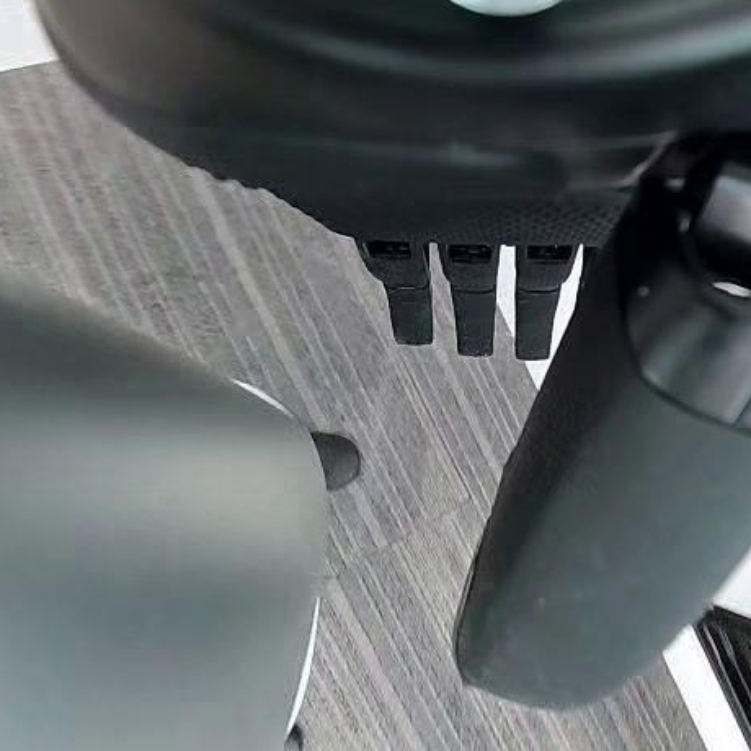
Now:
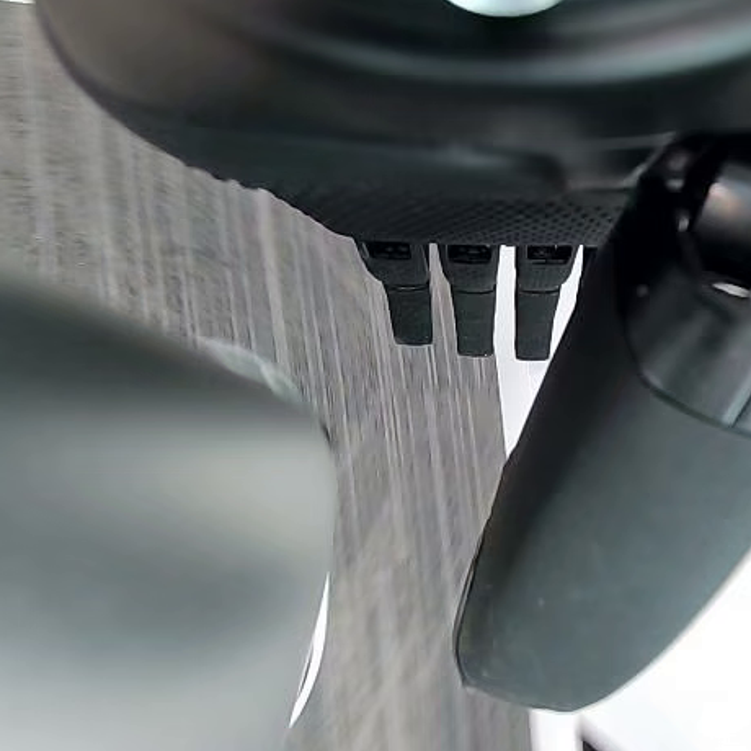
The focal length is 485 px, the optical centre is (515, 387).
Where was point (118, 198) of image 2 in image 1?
[74, 246]
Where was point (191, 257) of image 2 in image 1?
[161, 279]
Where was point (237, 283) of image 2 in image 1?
[213, 290]
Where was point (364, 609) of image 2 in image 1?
[441, 552]
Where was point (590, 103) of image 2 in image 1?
on the gripper
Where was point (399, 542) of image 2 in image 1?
[452, 484]
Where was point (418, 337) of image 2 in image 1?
on the gripper
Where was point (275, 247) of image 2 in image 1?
[234, 244]
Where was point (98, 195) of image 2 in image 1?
[55, 249]
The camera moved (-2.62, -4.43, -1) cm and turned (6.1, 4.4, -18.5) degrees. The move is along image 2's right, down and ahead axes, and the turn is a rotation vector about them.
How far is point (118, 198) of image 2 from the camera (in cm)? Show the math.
Match in image 1: (74, 246)
Lens distortion: small
With the camera's turn undone = (74, 246) rotated by (-6.1, -4.4, 18.5) degrees = (85, 151)
Parallax in y = 151 − 198 = -47 px
Pixels from centre = 151 − 387 = -236 px
Depth = (focal length × move down − pixels from centre × move ahead) ÷ parallax = (485 × (-4.43) − (-236) × (-1)) ÷ (-47) = (-2148.55 − 236) ÷ (-47) = -2384.55 ÷ (-47) = 50.7 cm
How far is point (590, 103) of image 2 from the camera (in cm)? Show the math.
Match in image 1: it moves with the camera, so can't triangulate
Estimated depth ≈ 4.4 cm
